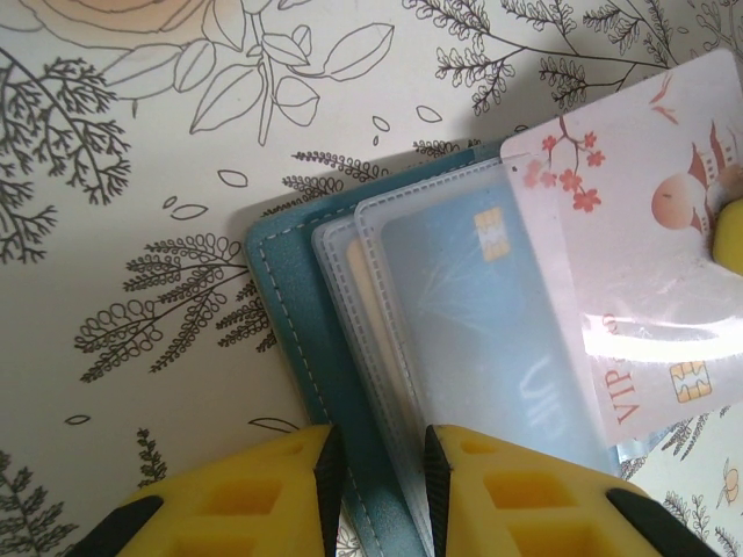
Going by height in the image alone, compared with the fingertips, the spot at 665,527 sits lower.
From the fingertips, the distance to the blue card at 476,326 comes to 3.2 centimetres.
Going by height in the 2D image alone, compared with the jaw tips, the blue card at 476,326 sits higher.
